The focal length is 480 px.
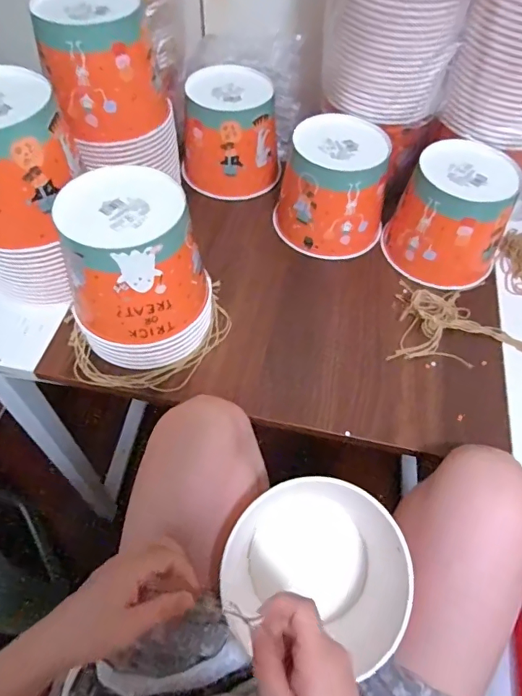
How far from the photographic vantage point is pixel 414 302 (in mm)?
633

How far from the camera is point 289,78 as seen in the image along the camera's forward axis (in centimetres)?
79.0

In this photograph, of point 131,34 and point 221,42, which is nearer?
point 131,34

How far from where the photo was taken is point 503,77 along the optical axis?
59.6 cm

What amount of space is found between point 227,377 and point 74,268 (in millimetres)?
214

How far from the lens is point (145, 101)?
63.6cm

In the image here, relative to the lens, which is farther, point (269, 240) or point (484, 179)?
point (269, 240)

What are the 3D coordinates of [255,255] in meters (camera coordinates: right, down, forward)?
(-0.009, -0.137, 0.711)

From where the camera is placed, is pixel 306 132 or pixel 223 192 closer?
pixel 306 132

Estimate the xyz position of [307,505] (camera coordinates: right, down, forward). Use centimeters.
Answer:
(5.3, 18.1, 55.0)

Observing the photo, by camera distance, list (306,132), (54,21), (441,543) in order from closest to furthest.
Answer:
1. (441,543)
2. (54,21)
3. (306,132)

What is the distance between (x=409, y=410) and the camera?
22.17 inches

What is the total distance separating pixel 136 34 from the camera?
599 millimetres

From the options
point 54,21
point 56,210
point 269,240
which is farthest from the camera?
point 269,240

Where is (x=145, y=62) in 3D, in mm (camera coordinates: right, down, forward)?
(-147, -363, 615)

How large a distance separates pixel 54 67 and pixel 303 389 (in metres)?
0.500

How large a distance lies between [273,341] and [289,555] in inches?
10.18

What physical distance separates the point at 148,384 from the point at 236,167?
373 millimetres

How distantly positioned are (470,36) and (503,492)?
1.774 feet

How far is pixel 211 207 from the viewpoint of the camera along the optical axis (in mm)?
763

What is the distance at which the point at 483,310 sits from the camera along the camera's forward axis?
25.87 inches

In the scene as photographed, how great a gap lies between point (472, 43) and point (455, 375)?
1.350 ft

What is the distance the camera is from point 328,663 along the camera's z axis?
319 millimetres
